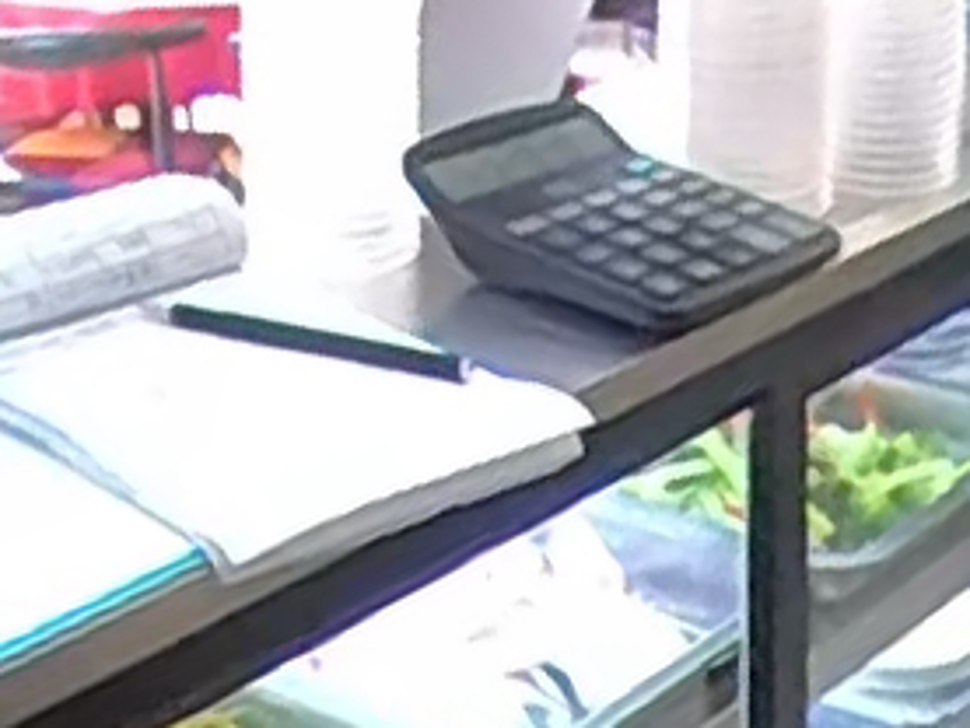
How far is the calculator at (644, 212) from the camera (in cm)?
78.6
